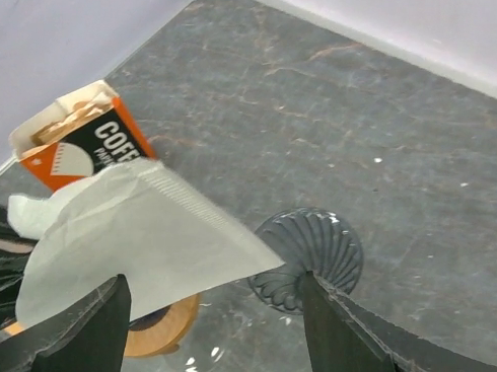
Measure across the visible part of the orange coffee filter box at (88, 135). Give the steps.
Actual span ≈ 14.0 cm
Edge pixels: (23, 164), (131, 117)
Apparent span = √((131 - 23)² + (164 - 117)²) = 118 px
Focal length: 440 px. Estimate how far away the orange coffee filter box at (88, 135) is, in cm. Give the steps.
Distance = focal length × actual span / apparent span = 440 × 14.0 / 118 = 52.2 cm
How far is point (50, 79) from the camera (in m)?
0.77
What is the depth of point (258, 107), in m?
0.62
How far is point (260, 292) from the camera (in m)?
0.41
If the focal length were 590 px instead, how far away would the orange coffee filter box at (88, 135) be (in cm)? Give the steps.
Distance = focal length × actual span / apparent span = 590 × 14.0 / 118 = 70.0 cm
